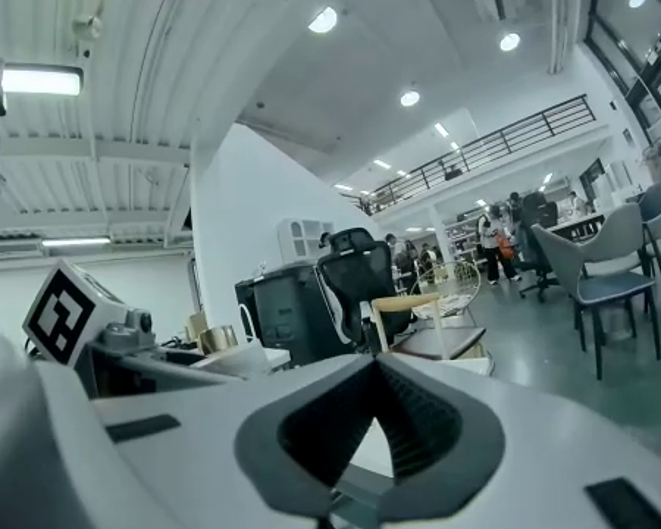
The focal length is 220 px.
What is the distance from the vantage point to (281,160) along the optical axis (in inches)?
145.83

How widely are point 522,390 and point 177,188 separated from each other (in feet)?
11.718

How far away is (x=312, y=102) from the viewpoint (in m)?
5.141

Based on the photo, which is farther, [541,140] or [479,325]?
[541,140]

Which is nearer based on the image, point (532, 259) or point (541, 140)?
point (532, 259)

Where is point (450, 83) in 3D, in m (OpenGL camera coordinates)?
(3.036, 4.952, -4.300)

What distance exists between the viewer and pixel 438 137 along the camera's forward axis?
600.0 centimetres

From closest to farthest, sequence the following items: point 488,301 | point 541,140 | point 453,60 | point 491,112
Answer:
point 488,301, point 541,140, point 453,60, point 491,112

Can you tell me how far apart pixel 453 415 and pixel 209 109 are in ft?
7.590

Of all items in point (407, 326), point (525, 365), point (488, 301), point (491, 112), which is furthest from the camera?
point (491, 112)

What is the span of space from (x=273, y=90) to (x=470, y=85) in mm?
5330

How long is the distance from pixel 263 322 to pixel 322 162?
22.425 feet

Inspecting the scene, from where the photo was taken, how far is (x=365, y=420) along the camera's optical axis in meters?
0.096

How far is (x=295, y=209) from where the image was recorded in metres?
3.679

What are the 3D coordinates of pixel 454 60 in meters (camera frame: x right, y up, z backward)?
(2.850, 5.104, -3.649)

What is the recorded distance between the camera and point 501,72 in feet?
11.504

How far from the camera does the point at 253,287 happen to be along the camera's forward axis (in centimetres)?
199.5

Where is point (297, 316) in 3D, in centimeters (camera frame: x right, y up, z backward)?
(-26.3, -40.7, -175.4)

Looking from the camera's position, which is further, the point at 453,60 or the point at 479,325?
the point at 453,60

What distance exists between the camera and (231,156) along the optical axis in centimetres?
301.0

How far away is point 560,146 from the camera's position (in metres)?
3.010

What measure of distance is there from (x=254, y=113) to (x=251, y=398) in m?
6.930

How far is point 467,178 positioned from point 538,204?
3.680 m
